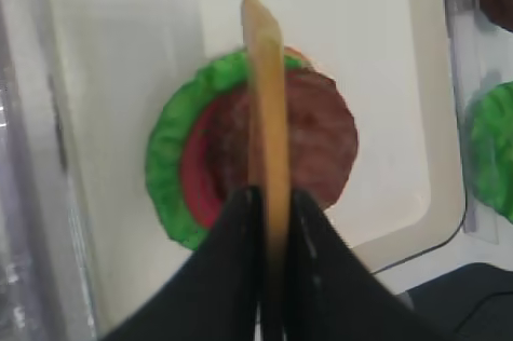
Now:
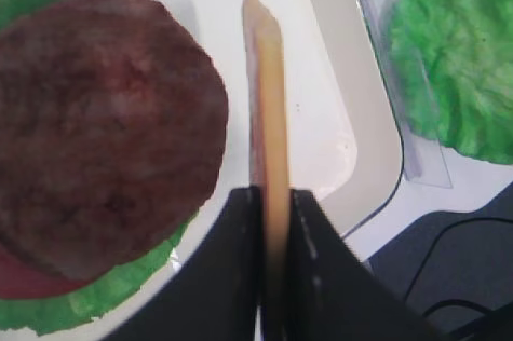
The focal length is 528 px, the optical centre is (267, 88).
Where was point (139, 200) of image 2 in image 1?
hidden
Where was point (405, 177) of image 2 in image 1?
[463, 230]
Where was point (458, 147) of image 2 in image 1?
[509, 216]
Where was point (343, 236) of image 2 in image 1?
[410, 257]
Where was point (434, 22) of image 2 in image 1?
[507, 120]
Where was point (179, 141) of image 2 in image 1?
[326, 165]
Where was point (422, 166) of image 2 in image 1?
[478, 224]
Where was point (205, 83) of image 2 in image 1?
[347, 133]
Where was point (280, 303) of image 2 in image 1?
on the gripper
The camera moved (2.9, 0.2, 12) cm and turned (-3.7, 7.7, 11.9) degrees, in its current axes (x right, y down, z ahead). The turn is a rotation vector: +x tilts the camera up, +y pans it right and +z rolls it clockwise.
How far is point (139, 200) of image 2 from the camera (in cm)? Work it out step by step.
In image 1: hidden, so can't triangulate
Estimated depth: about 17.4 cm
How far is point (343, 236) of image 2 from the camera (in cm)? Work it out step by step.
In image 1: (410, 257)
Lens distortion: small
Corrected for the turn = (410, 257) rotated by (3.7, -7.7, -11.9) degrees = (361, 192)
Disparity in y = 192 - 236 = -44 px
Pixels from centre = 192 - 88 = 104 px
Depth = (focal length * move down - pixels from centre * move ahead) / disparity = (528 * 0.2 - 104 * 12) / (-44) = (105.6 - 1248) / (-44) = -1142.4 / (-44) = 26.0 cm
